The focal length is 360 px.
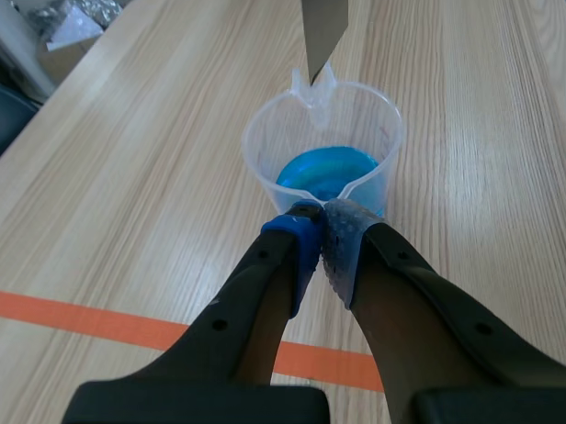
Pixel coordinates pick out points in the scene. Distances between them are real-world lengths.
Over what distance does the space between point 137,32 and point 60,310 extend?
434 mm

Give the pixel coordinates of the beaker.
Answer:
(266, 150)

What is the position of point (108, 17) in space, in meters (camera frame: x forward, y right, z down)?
(1.955, -0.933, -1.043)

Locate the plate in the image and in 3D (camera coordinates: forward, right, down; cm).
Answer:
(322,29), at (17.3, 1.9, -8.7)

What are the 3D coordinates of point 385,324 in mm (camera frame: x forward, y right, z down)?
(87, 25, 28)

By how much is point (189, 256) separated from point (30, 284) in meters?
0.14

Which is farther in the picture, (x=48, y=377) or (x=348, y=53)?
(x=348, y=53)

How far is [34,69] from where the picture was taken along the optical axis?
1.93 meters

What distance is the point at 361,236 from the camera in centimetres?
9.7

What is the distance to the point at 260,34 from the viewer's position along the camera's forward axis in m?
0.46

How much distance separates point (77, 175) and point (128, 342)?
0.672 feet

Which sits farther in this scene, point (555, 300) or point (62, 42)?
point (62, 42)

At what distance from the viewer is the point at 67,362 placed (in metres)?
0.26

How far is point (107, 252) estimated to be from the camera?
307 mm

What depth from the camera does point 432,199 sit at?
0.886 feet

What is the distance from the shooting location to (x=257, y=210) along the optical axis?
0.30 meters

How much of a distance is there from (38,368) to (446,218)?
313 millimetres

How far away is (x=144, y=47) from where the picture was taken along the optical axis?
1.671ft
